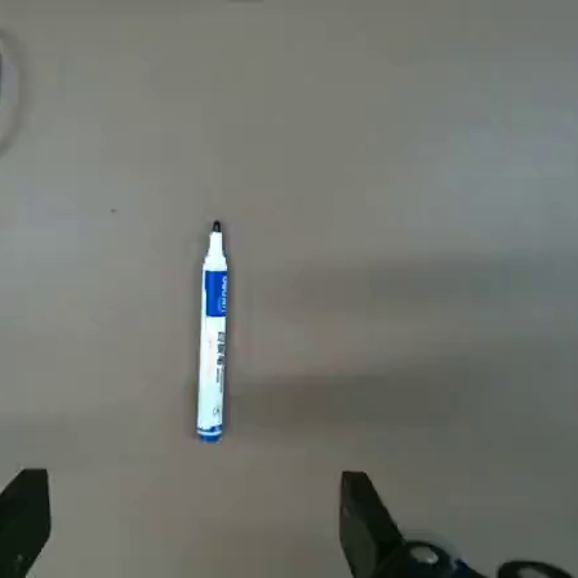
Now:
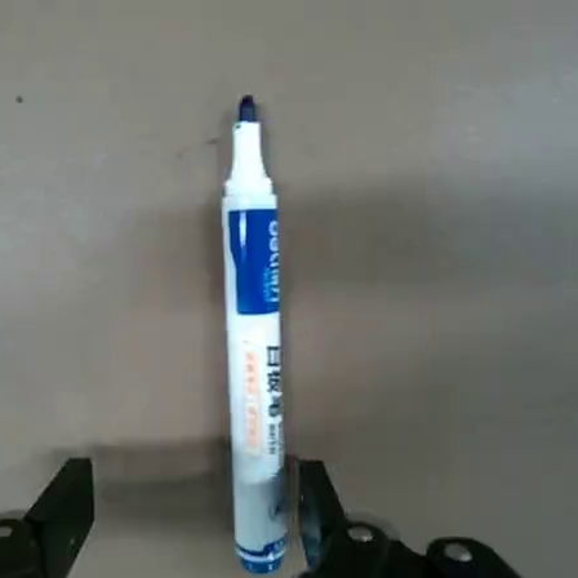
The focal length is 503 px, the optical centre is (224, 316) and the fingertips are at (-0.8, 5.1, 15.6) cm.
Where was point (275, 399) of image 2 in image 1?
[220, 356]
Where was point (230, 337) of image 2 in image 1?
[201, 330]
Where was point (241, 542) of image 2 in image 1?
[200, 426]
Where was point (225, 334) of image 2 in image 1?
[200, 330]
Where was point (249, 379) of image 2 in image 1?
[209, 347]
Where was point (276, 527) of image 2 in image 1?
[216, 419]
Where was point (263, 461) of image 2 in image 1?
[213, 387]
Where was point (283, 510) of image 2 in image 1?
[220, 411]
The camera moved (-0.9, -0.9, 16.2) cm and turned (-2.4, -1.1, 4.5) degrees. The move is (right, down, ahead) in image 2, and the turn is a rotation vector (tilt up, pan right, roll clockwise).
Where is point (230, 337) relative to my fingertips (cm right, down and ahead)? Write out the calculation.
Same point in image 1: (201, 330)
Lens distortion: small
Without the rotation = (201, 330) rotated by (2.4, 1.1, -4.5) degrees = (211, 310)
Disparity in y = 310 − 337 = -27 px
Pixels from centre = 310 − 316 = -6 px
Depth = (focal length × move down − pixels from centre × move ahead) ÷ disparity = (503 × (-0.9) − (-6) × 16.2) ÷ (-27) = (-452.7 − (-97.2)) ÷ (-27) = -355.5 ÷ (-27) = 13.2 cm
Right of the camera = (x − centre x) × depth ÷ focal length = (230 − 224) × 13.2 ÷ 503 = 0.2 cm
Down from the camera = (y − centre y) × depth ÷ focal length = (337 − 316) × 13.2 ÷ 503 = 0.6 cm
From the fingertips = (right, down, depth) − fingertips = (0.2, 0.6, 13.2) − (-0.8, 5.1, 15.6) = (1.0, -4.5, -2.4) cm
Between the fingers? no
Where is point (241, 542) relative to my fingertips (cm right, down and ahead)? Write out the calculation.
Same point in image 1: (200, 426)
Lens distortion: small
Without the rotation = (200, 426) rotated by (2.4, 1.1, -4.5) degrees = (218, 405)
Disparity in y = 405 − 542 = -137 px
Pixels from centre = 405 − 316 = 89 px
Depth = (focal length × move down − pixels from centre × move ahead) ÷ disparity = (503 × (-0.9) − 89 × 16.2) ÷ (-137) = (-452.7 − 1441.8) ÷ (-137) = -1894.5 ÷ (-137) = 13.8 cm
Right of the camera = (x − centre x) × depth ÷ focal length = (241 − 224) × 13.8 ÷ 503 = 0.5 cm
Down from the camera = (y − centre y) × depth ÷ focal length = (542 − 316) × 13.8 ÷ 503 = 6.2 cm
From the fingertips = (right, down, depth) − fingertips = (0.5, 6.2, 13.8) − (-0.8, 5.1, 15.6) = (1.3, 1.1, -1.8) cm
Between the fingers? yes
